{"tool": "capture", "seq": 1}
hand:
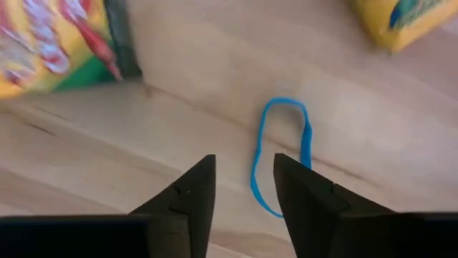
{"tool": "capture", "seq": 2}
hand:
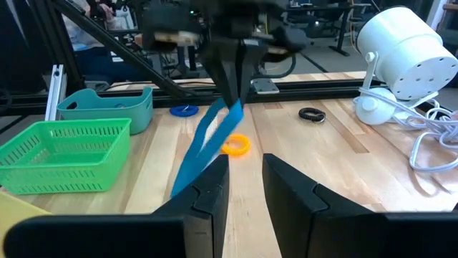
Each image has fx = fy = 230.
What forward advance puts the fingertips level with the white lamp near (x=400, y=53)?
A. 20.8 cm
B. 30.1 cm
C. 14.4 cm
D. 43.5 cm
B

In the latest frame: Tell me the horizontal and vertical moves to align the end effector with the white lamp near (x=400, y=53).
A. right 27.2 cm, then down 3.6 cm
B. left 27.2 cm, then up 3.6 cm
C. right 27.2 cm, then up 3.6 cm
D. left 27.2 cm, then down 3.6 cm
C

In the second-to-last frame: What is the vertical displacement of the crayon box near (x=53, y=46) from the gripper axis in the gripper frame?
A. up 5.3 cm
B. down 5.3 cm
A

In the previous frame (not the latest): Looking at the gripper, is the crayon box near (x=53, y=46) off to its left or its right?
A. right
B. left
B

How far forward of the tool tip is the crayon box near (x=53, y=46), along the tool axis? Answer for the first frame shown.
1.9 cm

